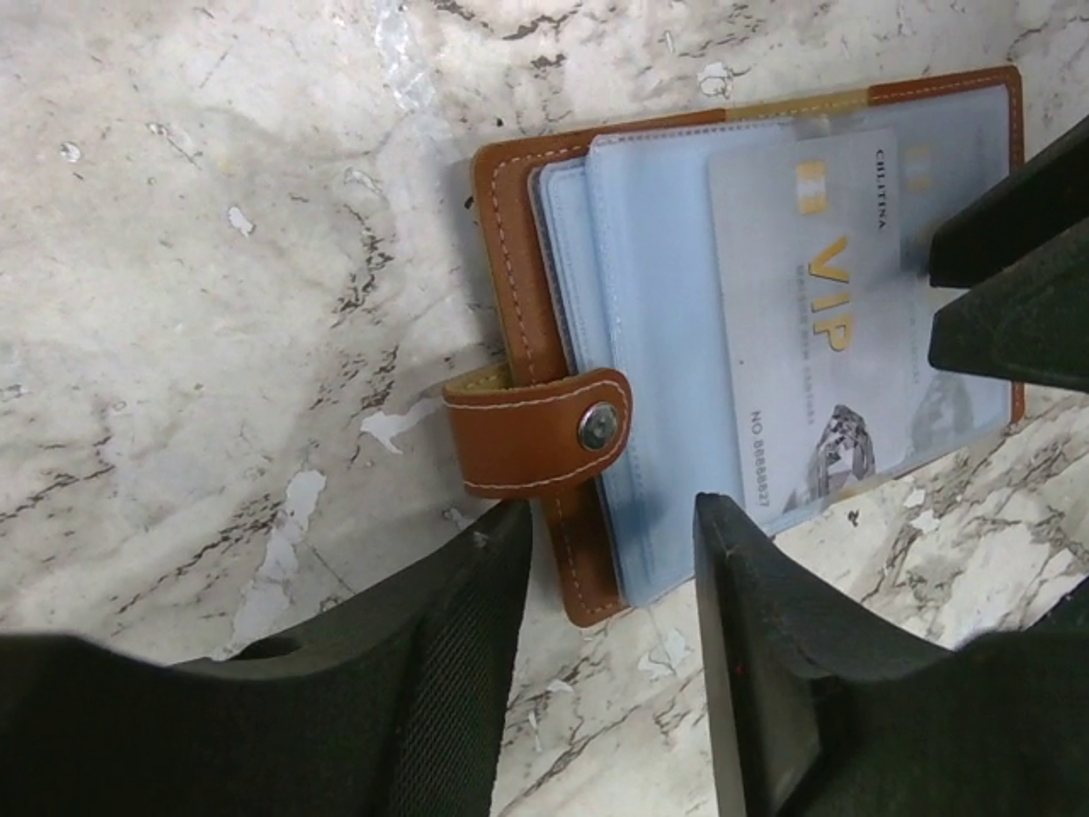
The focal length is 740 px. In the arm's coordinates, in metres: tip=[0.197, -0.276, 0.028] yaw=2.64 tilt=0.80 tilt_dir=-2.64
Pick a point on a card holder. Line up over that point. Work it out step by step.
Card holder: pixel (519, 222)
Spot straight below the gripper: (601, 502)
Gap right in the picture: about -0.015 m
Gap up in the picture: about 0.057 m
Picture right, in the arm's axes = (cos(yaw), sin(yaw)) = (cos(2.64), sin(2.64)) = (-0.877, 0.481)
Picture up, in the arm's axes = (-sin(yaw), cos(yaw)) = (-0.481, -0.877)
Move = gap right * picture right + gap up * picture up = -0.015 * (-0.877, 0.481) + 0.057 * (-0.481, -0.877) = (-0.014, -0.057) m
New position = tip + move = (0.197, -0.276) + (-0.014, -0.057) = (0.183, -0.333) m
Distance to move = sqrt((-0.014)^2 + (-0.057)^2) = 0.059 m
Lined up before moving (within 0.02 m)? 0.059 >= 0.02, so no
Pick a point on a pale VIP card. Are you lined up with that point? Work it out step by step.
Pale VIP card: pixel (814, 324)
Spot straight below the gripper: (601, 502)
Gap right in the picture: about 0.056 m
Gap up in the picture: about 0.035 m
Picture right, in the arm's axes = (cos(yaw), sin(yaw)) = (cos(2.64), sin(2.64)) = (-0.877, 0.481)
Picture up, in the arm's axes = (-sin(yaw), cos(yaw)) = (-0.481, -0.877)
Move = gap right * picture right + gap up * picture up = 0.056 * (-0.877, 0.481) + 0.035 * (-0.481, -0.877) = (-0.066, -0.004) m
New position = tip + move = (0.197, -0.276) + (-0.066, -0.004) = (0.131, -0.280) m
Distance to move = sqrt((-0.066)^2 + (-0.004)^2) = 0.066 m
Lined up (within 0.02 m)? 0.066 >= 0.02, so no
